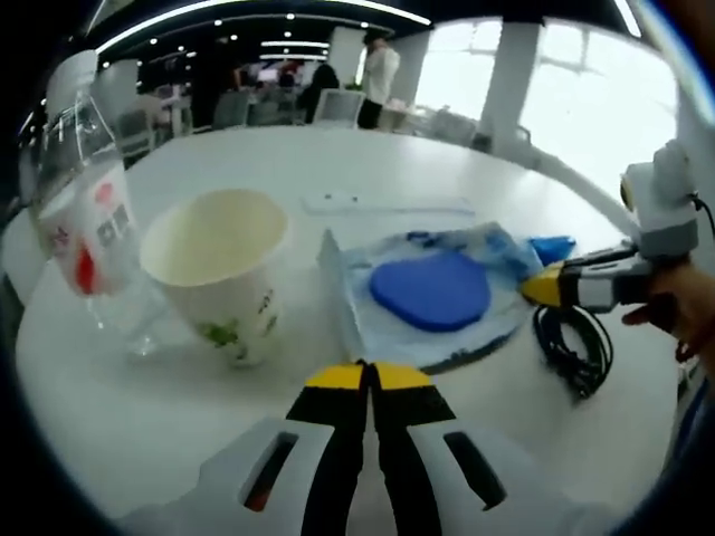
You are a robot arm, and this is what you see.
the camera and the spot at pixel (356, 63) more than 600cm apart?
No
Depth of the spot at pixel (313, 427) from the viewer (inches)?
2.4in
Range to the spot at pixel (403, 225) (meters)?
0.261m
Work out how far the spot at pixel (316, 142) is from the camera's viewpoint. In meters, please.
0.507m
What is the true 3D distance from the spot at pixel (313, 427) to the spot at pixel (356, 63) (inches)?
226.0in
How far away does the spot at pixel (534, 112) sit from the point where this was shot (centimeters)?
163.9cm
